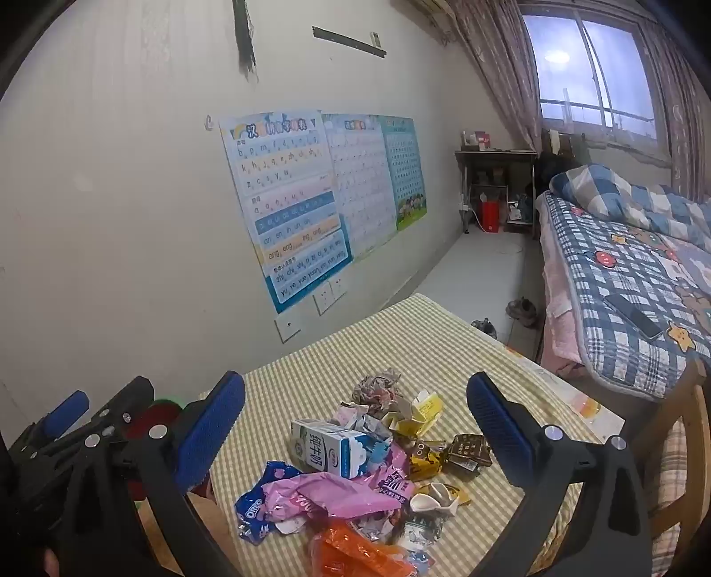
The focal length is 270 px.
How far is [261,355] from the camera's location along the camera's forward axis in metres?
0.791

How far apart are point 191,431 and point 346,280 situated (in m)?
1.014

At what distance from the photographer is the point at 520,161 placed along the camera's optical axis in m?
1.926

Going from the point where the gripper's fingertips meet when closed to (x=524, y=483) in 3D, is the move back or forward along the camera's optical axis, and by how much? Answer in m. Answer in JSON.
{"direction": "back", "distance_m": 0.073}

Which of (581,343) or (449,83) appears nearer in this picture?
(581,343)

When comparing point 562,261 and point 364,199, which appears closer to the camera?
point 562,261

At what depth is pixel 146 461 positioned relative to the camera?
4.7cm

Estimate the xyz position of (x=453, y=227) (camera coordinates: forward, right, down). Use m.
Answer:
(2.079, 0.802, -0.595)

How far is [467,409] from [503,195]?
93.28 inches

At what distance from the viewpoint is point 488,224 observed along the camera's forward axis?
7.176 ft

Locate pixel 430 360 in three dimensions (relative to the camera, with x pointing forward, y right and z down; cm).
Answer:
(46.5, 13.3, 10.8)

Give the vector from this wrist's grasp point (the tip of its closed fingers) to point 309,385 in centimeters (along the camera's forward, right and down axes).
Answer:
(33.4, -8.4, 11.5)

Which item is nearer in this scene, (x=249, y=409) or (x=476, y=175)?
(x=249, y=409)

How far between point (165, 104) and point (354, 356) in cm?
72.6

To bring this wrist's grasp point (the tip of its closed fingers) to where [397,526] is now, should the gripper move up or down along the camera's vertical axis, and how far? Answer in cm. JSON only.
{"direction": "down", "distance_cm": 20.3}

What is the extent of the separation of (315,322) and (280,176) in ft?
1.678

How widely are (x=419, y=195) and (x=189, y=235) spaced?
1291mm

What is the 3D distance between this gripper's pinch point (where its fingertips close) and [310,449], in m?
0.225

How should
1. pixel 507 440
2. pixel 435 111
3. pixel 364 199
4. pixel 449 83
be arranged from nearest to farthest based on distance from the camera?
pixel 507 440
pixel 364 199
pixel 435 111
pixel 449 83

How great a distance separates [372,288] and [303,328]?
42.7 centimetres

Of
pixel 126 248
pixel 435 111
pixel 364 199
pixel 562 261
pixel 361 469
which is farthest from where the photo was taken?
pixel 435 111

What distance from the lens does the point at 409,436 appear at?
0.300 m

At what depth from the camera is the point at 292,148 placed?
73.6 centimetres

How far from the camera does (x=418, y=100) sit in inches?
52.47

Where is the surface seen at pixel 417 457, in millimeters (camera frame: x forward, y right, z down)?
(285, 74, 190)

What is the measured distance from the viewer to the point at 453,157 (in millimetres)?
1921

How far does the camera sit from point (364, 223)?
110.1cm
